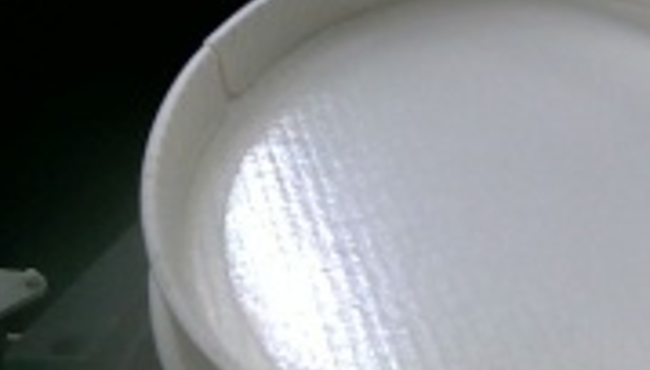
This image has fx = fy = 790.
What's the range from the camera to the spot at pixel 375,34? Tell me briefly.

Estimated at 3.6 inches.

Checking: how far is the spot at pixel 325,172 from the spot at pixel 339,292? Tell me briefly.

My estimate is 0.6 inches.

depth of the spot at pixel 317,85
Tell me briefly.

It's roughly 3.5 inches from the lens.

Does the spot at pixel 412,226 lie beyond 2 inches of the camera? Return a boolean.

True

